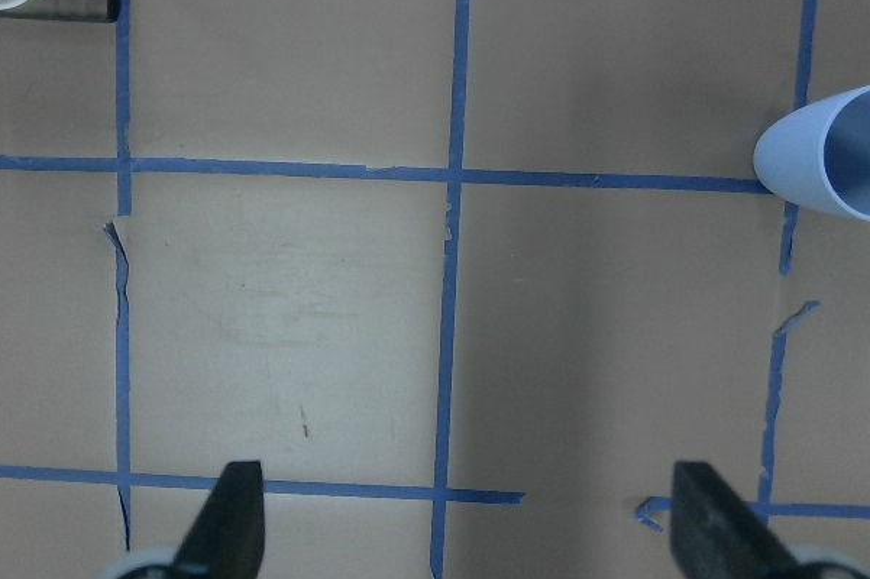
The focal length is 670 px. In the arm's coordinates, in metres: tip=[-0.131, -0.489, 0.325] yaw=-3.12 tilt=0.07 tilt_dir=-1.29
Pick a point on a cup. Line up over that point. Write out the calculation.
Cup: pixel (814, 154)
Spot straight below the gripper: (440, 296)
Error right in the picture ≈ 0.214 m
Error up in the picture ≈ 0.090 m
Picture right, in the arm's axes = (cos(yaw), sin(yaw)) = (cos(-3.12), sin(-3.12)) = (-1.000, -0.022)
Picture up, in the arm's axes = (-sin(yaw), cos(yaw)) = (0.022, -1.000)
Move = error right * picture right + error up * picture up = 0.214 * (-1.000, -0.022) + 0.090 * (0.022, -1.000) = (-0.212, -0.095) m
New position = tip + move = (-0.131, -0.489) + (-0.212, -0.095) = (-0.343, -0.584) m
Distance to move = sqrt((-0.212)^2 + (-0.095)^2) = 0.232 m
Lined up before the move (within 0.02 m)? 0.232 >= 0.02, so no
